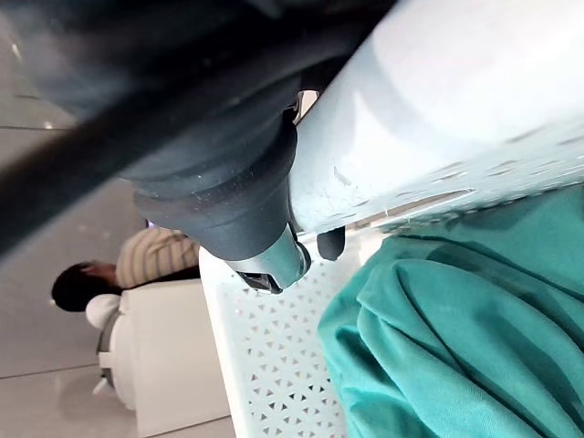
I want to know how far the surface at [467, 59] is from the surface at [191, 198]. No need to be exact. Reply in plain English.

The estimated distance from the surface at [191, 198] to the surface at [467, 59] is 2 in.

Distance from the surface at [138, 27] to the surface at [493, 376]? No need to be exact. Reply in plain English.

distance from the surface at [493, 376] to the surface at [138, 27] is roughly 5 in

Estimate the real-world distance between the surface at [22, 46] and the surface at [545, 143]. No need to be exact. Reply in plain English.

The surface at [22, 46] and the surface at [545, 143] sit about 3 in from each other.

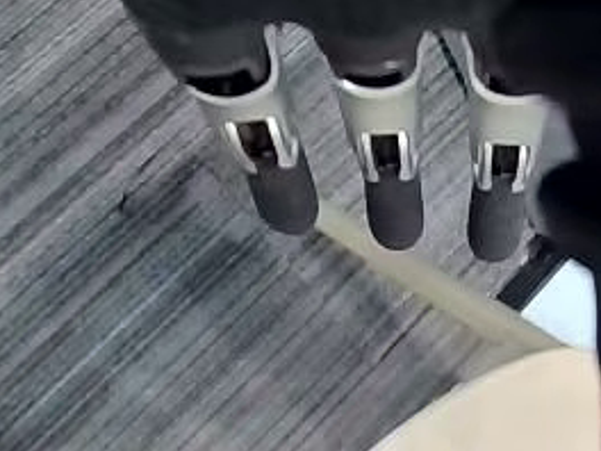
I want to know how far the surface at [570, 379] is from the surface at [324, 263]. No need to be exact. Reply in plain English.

The estimated distance from the surface at [324, 263] to the surface at [570, 379] is 16 in.

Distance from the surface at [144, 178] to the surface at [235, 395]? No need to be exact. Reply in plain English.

distance from the surface at [235, 395] to the surface at [144, 178] is roughly 9 in

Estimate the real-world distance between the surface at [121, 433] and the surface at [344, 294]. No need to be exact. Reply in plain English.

The surface at [121, 433] and the surface at [344, 294] sit about 10 in from each other.

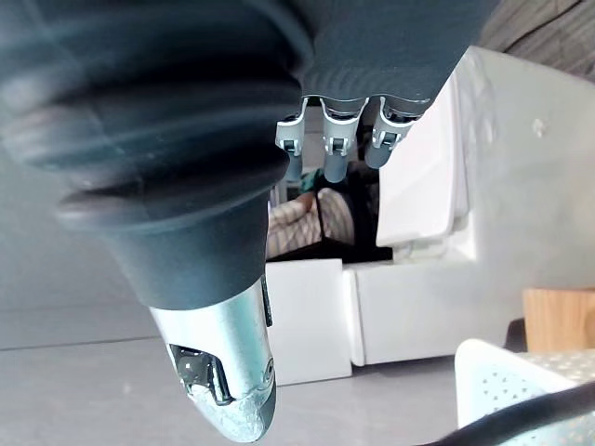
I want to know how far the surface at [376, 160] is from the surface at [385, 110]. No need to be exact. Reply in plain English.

The estimated distance from the surface at [385, 110] to the surface at [376, 160] is 2 in.

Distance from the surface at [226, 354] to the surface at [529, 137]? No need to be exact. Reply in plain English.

distance from the surface at [529, 137] to the surface at [226, 354] is roughly 27 in

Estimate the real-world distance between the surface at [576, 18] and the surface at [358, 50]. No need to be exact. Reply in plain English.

The surface at [576, 18] and the surface at [358, 50] sit about 37 in from each other.

